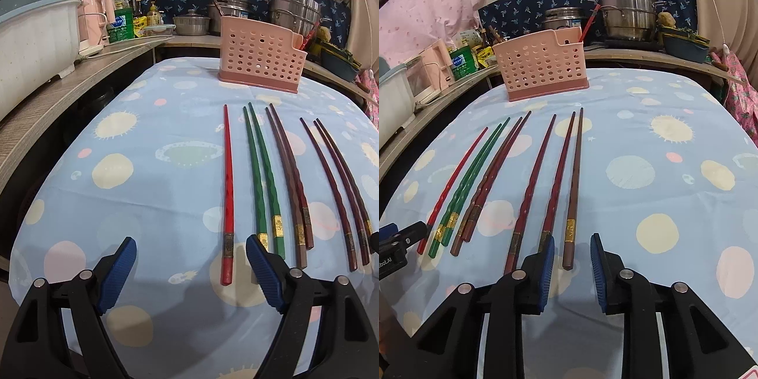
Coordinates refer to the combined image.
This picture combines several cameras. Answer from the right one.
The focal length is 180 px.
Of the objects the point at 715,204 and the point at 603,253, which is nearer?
the point at 603,253

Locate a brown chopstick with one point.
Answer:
(573,186)

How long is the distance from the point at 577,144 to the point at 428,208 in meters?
0.219

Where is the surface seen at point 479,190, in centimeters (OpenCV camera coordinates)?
(-10.0, 0.1, 18.8)

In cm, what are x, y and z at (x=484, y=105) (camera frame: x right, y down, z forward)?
(-22.2, -22.2, 40.1)

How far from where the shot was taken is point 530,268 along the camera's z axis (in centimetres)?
8.4

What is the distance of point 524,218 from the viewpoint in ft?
0.507

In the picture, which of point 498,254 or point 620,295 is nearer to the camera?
point 620,295

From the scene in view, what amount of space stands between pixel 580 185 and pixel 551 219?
45 millimetres

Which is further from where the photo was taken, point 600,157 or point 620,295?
point 600,157

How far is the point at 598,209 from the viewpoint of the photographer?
151 mm

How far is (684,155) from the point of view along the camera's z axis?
0.173m

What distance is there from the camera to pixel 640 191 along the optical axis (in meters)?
0.155

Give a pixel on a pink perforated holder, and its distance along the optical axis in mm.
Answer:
[540, 70], 312 mm

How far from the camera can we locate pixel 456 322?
42 millimetres

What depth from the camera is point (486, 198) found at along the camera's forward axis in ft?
0.601

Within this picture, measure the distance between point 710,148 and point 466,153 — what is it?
0.355 m

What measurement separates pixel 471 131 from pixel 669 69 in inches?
29.19

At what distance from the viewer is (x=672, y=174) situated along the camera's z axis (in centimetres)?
15.9
